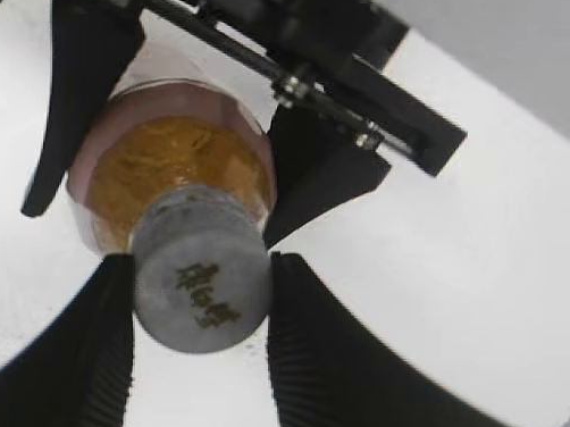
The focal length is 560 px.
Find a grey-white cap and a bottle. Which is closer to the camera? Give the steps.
Grey-white cap: at (202, 300), depth ≈ 11.0 cm
Bottle: at (173, 175), depth ≈ 14.1 cm
Depths: 11.0 < 14.1
Closer to the camera: grey-white cap
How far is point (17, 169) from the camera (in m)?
0.314
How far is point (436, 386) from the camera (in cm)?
7.4
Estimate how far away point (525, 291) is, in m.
0.425
